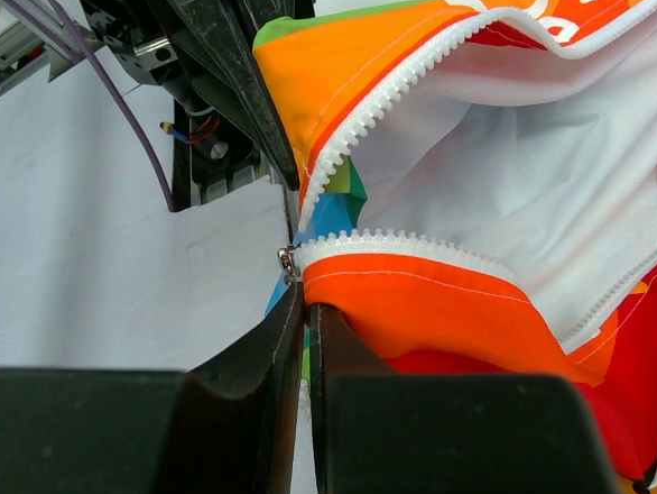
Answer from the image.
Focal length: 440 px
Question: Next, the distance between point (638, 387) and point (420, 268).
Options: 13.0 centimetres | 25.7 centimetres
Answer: 13.0 centimetres

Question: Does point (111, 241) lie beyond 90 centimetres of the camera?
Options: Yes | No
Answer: No

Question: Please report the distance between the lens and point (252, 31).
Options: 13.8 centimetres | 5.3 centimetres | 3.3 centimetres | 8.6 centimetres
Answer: 13.8 centimetres

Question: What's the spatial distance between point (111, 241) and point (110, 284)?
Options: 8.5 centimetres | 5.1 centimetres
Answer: 5.1 centimetres

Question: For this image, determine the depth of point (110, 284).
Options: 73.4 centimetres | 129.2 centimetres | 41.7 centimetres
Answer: 41.7 centimetres

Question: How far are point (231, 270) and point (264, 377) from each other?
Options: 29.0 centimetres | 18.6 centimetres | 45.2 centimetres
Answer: 29.0 centimetres

